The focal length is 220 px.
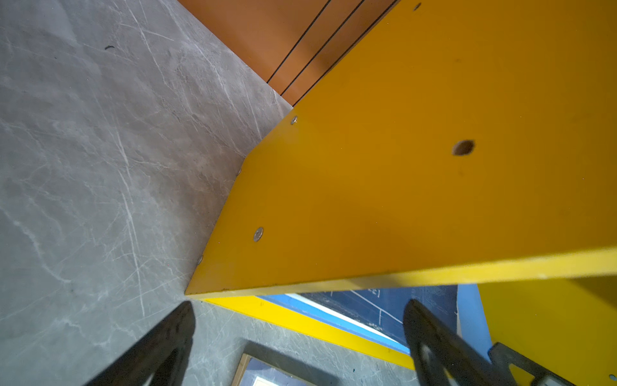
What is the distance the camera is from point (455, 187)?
0.219ft

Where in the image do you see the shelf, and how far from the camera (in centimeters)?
(367,167), 10.4 centimeters

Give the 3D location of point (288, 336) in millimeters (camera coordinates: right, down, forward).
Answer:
(-17, 190, 298)

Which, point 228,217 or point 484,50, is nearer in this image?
point 484,50

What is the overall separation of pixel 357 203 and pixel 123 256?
24.0 cm

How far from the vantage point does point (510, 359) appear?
189mm

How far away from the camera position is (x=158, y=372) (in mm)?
74

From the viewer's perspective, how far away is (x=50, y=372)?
0.165m

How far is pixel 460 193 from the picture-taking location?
65mm

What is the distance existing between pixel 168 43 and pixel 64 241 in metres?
0.282

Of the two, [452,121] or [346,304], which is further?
[346,304]

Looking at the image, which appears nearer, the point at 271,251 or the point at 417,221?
the point at 417,221

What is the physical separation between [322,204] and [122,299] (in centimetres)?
21.9

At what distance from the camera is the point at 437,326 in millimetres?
77

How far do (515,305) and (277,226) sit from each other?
50.6cm

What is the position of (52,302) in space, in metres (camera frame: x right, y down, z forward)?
(-0.203, 0.087, 0.177)

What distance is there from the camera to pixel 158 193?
25.2cm

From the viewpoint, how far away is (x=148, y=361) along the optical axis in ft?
0.209
